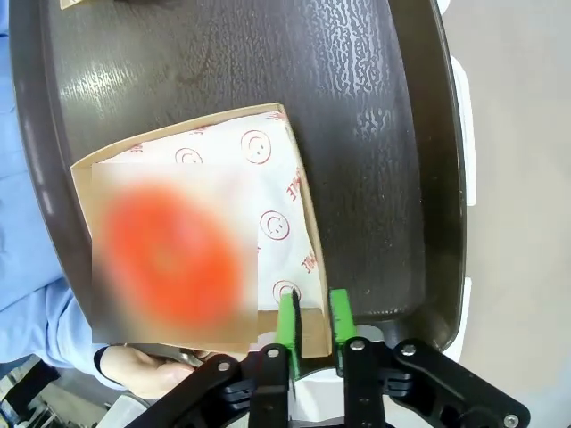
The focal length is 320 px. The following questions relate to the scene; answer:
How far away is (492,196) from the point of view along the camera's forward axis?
357 mm

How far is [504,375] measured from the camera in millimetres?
445

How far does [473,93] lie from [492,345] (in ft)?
1.291

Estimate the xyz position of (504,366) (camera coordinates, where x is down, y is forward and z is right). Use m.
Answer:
(0.262, 0.440, 0.404)

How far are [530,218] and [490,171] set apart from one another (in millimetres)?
104

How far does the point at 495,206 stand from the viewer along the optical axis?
1.182 ft

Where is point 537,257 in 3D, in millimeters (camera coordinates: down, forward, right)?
(54, 373, 385)

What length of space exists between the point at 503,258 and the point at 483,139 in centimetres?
17.2

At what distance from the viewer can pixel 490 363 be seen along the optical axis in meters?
0.439

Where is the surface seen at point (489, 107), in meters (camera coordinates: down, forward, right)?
(-0.140, 0.324, 0.259)

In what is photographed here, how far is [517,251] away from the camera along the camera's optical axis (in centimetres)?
37.5

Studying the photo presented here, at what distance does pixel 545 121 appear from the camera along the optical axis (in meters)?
0.314

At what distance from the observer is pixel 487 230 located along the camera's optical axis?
372 mm

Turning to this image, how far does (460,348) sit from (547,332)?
0.184 metres

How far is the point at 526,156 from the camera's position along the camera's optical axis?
1.096ft

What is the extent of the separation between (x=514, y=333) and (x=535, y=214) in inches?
8.24

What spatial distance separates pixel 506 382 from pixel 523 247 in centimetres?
28.7

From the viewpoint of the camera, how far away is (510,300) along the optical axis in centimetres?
39.9
